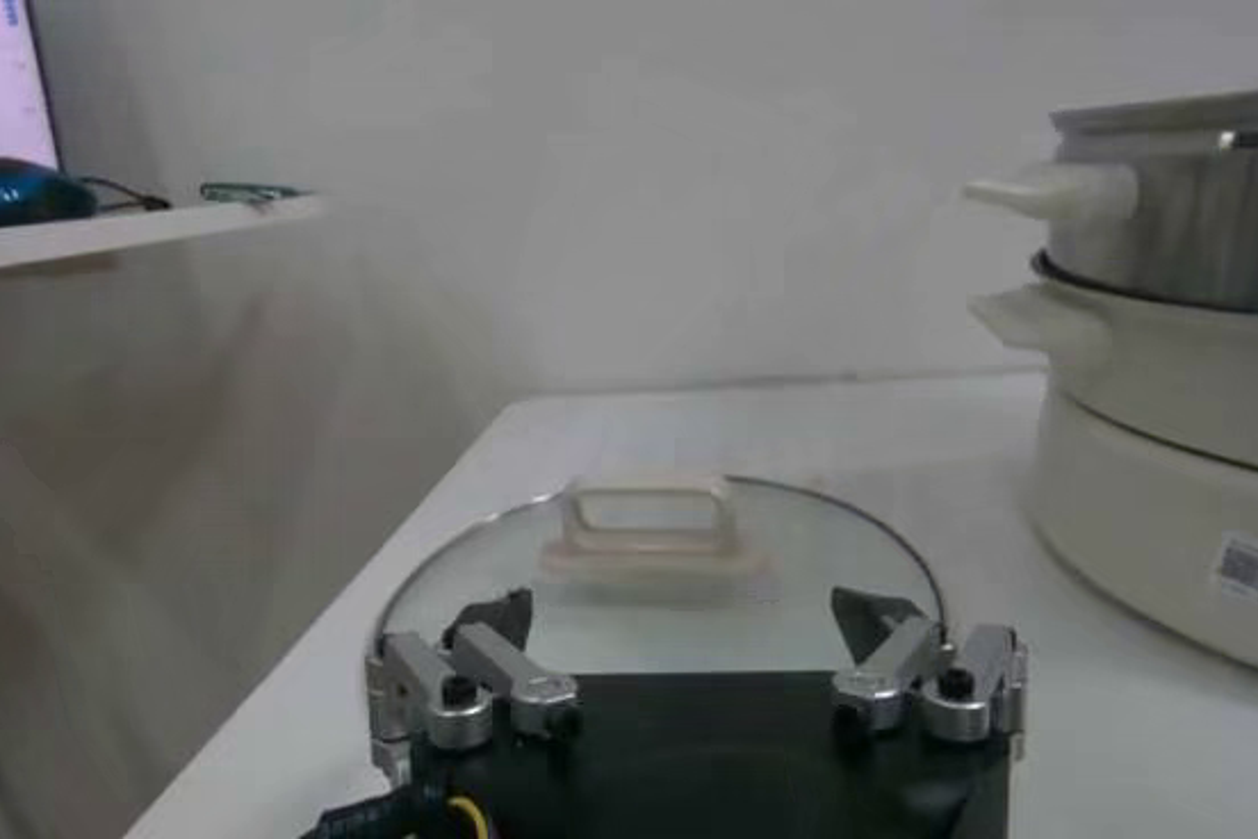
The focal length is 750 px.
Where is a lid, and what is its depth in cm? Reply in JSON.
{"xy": [630, 584], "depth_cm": 40.3}
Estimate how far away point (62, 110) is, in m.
0.704
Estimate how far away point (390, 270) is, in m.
0.721
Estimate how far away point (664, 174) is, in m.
0.662
